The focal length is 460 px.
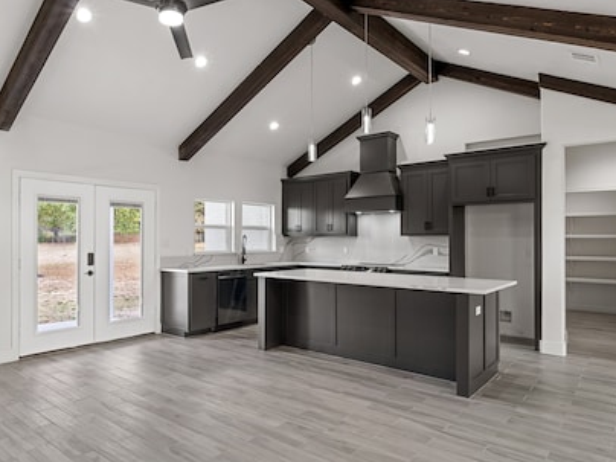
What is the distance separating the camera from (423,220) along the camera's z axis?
710cm

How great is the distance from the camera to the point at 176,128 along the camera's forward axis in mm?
6314

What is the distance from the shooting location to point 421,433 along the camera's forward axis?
3374 mm

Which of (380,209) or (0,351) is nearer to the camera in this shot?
(0,351)

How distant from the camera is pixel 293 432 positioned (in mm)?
3270

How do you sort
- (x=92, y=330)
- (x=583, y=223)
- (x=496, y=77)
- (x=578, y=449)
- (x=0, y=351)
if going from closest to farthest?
(x=578, y=449) < (x=0, y=351) < (x=92, y=330) < (x=496, y=77) < (x=583, y=223)

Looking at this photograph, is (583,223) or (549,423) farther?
(583,223)

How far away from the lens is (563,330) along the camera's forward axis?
583 centimetres

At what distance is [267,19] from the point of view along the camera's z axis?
201 inches

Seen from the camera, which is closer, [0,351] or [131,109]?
[0,351]

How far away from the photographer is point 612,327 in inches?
300

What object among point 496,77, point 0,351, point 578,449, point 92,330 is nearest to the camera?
point 578,449

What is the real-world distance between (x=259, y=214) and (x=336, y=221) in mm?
1482

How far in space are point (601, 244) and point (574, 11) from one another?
6096 millimetres

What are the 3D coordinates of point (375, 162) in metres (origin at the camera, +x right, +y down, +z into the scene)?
(1.01, -1.08, 7.46)

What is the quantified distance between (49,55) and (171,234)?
303cm

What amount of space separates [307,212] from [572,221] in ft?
15.2

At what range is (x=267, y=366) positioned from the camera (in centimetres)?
486

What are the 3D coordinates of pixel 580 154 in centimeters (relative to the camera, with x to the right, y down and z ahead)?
(412, -118, 781)

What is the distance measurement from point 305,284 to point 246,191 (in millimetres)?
2909

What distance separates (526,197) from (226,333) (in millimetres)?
4252

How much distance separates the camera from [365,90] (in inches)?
296

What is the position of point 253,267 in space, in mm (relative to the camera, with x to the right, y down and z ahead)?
(-889, 580, 7259)
